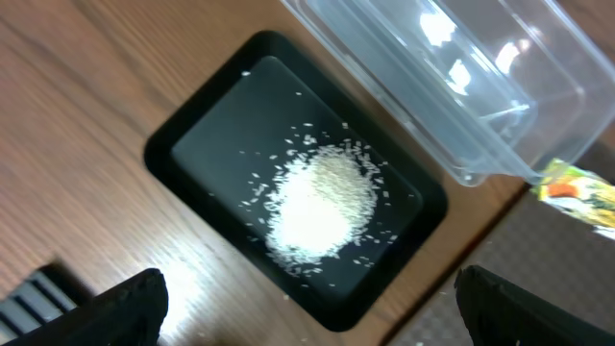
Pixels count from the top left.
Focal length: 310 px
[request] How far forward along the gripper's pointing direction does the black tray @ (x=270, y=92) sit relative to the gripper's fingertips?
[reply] About 28.1 cm
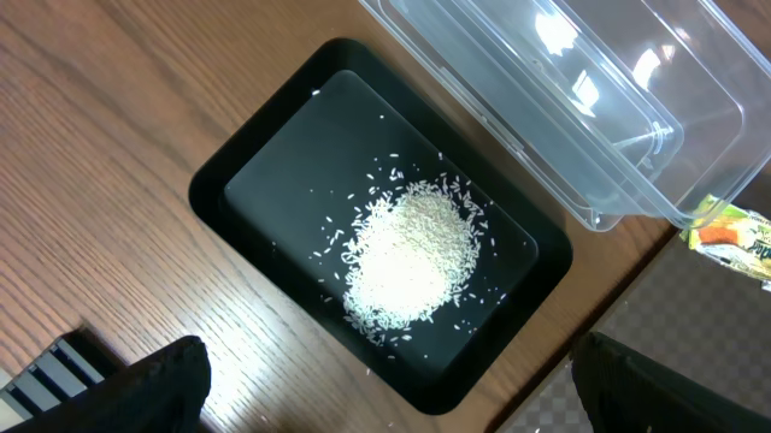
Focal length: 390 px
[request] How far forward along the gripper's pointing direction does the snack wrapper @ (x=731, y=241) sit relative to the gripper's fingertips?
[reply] About 24.3 cm
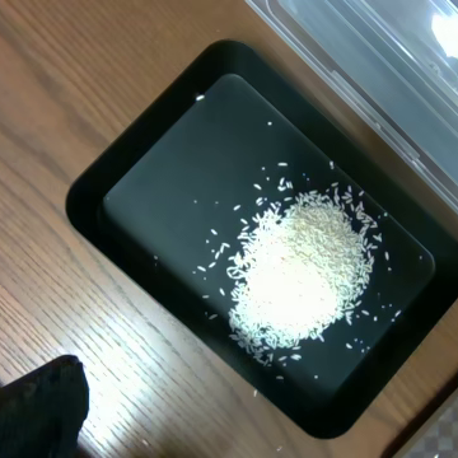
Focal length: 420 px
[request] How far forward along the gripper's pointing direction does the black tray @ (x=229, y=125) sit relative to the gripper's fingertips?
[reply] About 28.1 cm
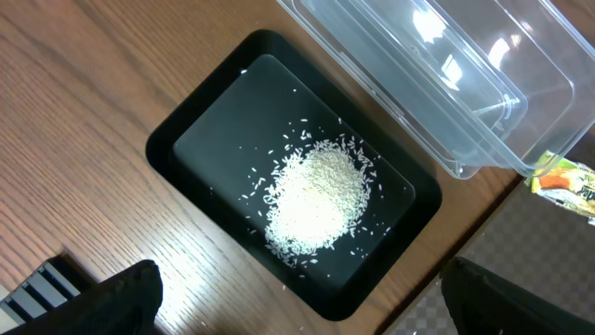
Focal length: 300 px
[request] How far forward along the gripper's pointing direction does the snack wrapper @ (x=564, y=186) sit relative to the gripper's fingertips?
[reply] About 24.3 cm
